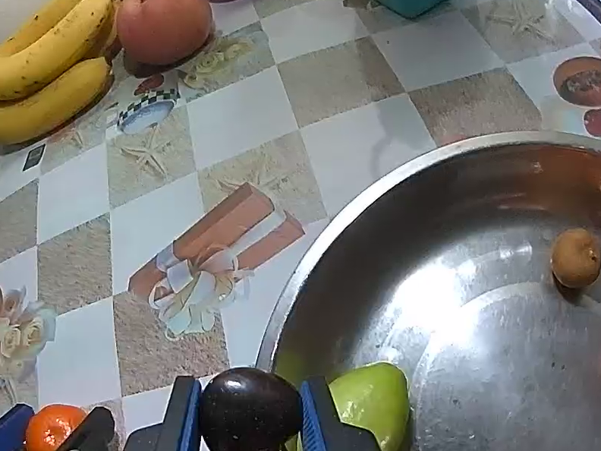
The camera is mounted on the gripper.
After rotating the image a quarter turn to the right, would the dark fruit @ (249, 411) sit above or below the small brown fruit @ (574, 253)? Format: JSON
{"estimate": "above"}
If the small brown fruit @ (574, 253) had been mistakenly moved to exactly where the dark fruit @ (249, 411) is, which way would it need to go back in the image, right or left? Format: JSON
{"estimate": "right"}
